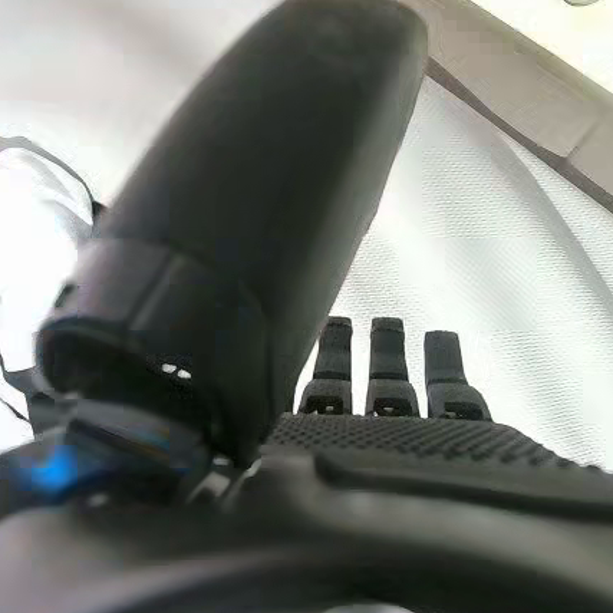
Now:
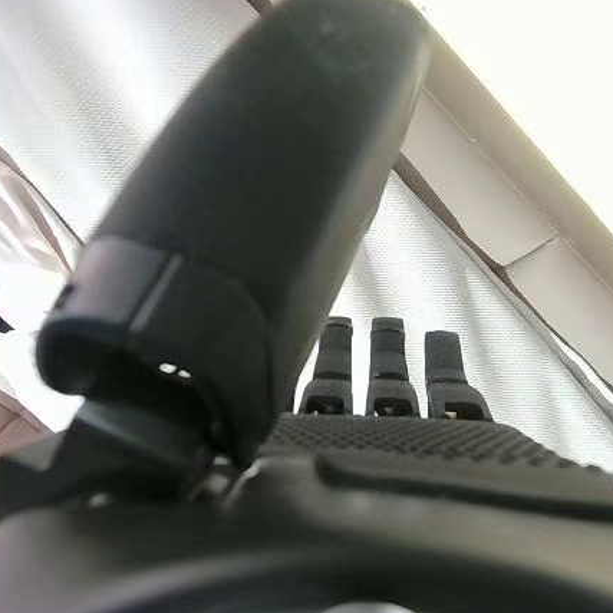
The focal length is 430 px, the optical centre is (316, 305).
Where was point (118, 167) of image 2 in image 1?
hidden
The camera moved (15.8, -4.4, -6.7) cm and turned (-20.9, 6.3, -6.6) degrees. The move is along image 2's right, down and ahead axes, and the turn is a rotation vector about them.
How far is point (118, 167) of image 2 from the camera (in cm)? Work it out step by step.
In image 1: hidden, so can't triangulate
Depth by eye ≈ 38.5 cm
